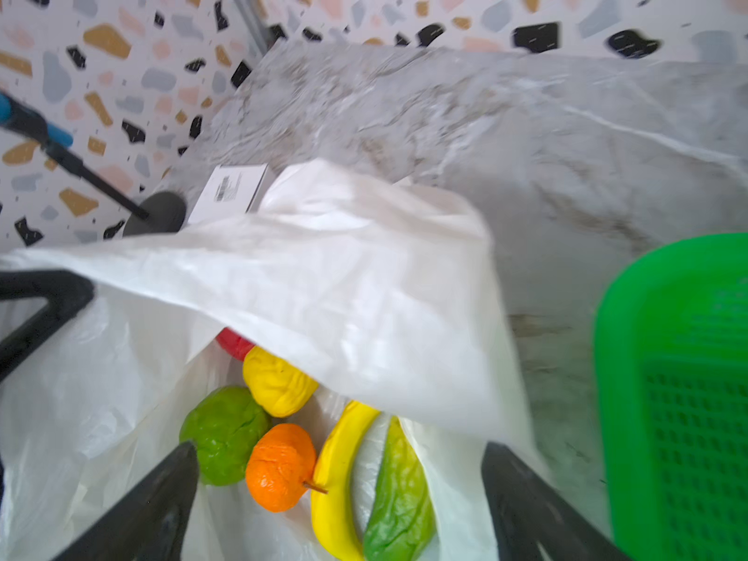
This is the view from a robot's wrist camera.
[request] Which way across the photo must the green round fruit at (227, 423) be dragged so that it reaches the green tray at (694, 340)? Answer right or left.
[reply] Right.
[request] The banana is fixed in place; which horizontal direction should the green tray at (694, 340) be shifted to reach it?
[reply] Left.
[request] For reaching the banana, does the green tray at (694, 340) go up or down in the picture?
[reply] Down.
